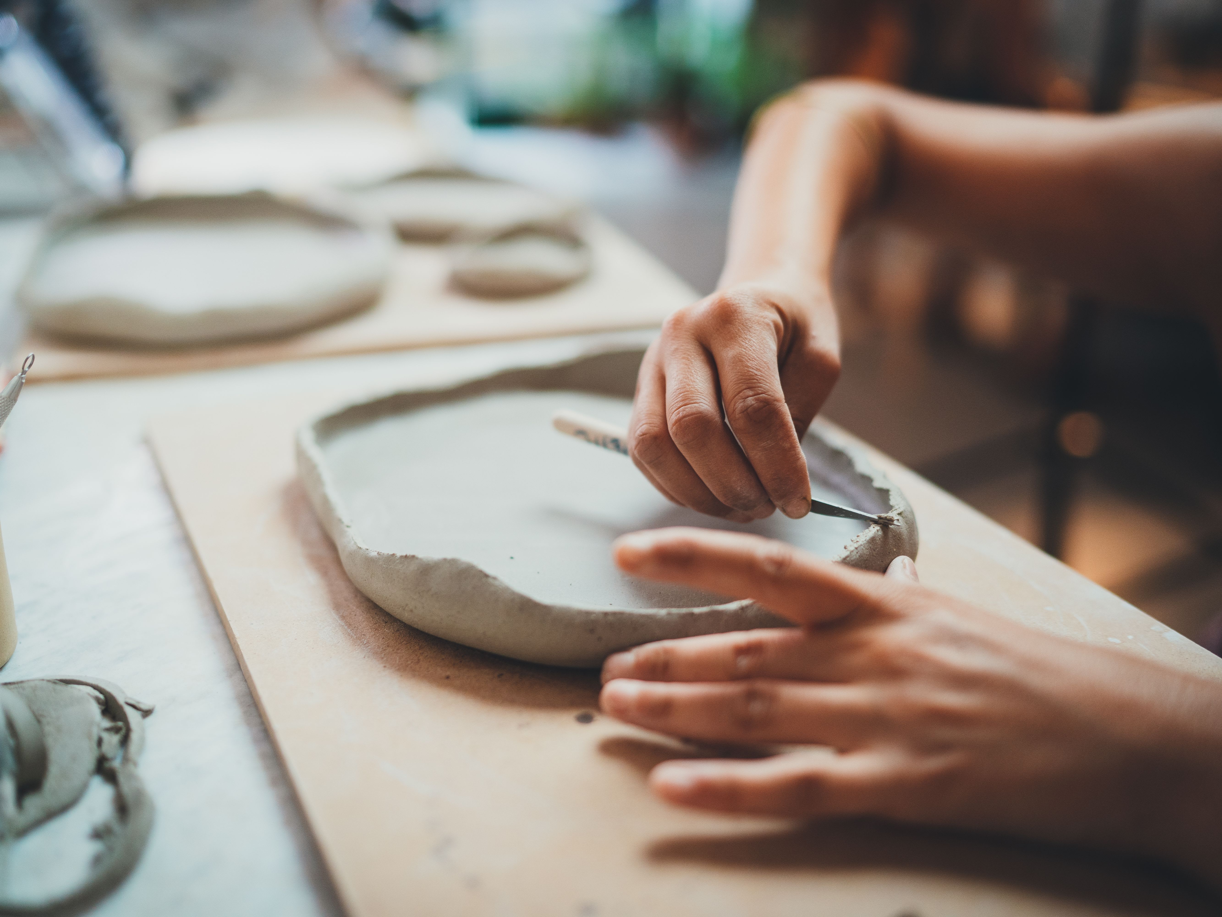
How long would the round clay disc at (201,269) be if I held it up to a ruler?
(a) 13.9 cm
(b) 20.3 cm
b
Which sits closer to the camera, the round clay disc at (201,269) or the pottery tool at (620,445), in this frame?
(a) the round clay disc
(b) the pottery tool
b
